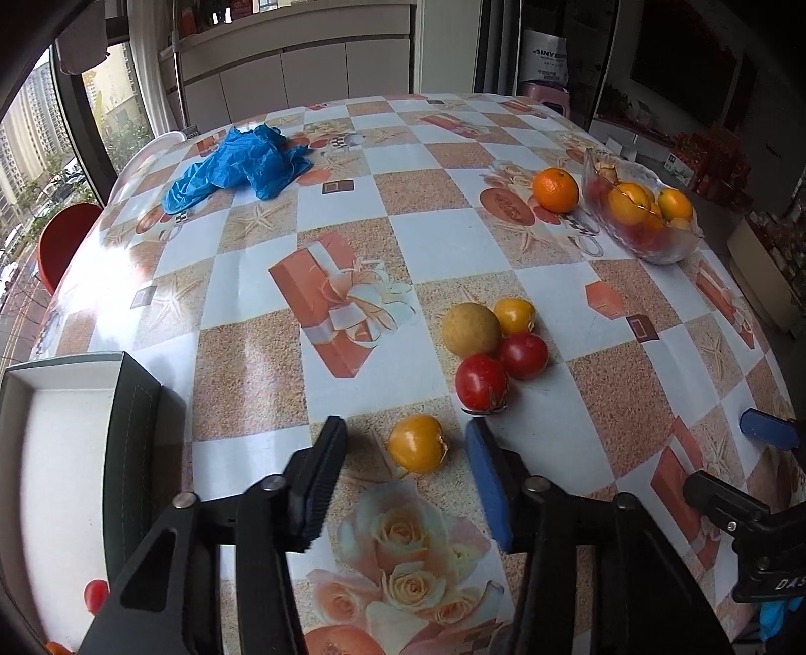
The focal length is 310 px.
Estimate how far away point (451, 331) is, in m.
0.133
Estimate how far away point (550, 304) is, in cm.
16.5
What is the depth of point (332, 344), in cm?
14.8
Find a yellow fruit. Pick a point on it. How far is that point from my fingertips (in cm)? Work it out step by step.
Where the fingertips would meet: at (405, 425), depth: about 13.1 cm
Yellow fruit: at (417, 443), depth: about 10.5 cm
Forward = object depth - fingertip depth = 10.5 - 13.1 = -2.6 cm
Right of the fingertips: about 0.4 cm
Down from the fingertips: about 0.0 cm
Distance = sqrt(forward^2 + right^2 + down^2) = sqrt((-2.6)^2 + 0.4^2 + 0.0^2) = 2.6 cm
